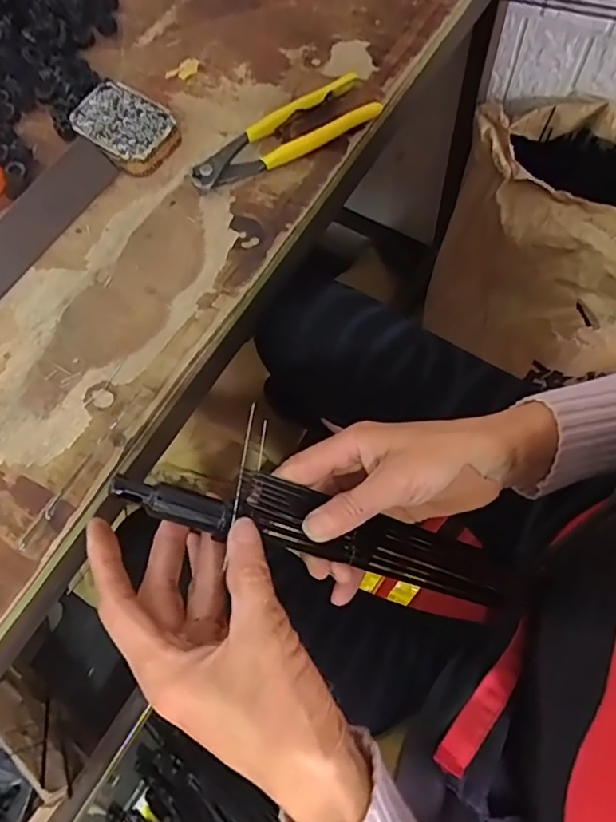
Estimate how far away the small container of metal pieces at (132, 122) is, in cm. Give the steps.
Edges: (88, 93), (166, 157)
Real span across the view: about 8.5 cm
Apparent span = sqrt((166 - 88)^2 + (157 - 93)^2) = 101 px
Focal length: about 550 px
Distance = focal length * real span / apparent span = 550 * 8.5 / 101 = 46.3 cm
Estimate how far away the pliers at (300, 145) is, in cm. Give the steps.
Edges: (201, 190), (378, 102)
Real span across the view: about 16.3 cm
Apparent span = sqrt((378 - 201)^2 + (190 - 102)^2) = 198 px
Distance = focal length * real span / apparent span = 550 * 16.3 / 198 = 45.3 cm
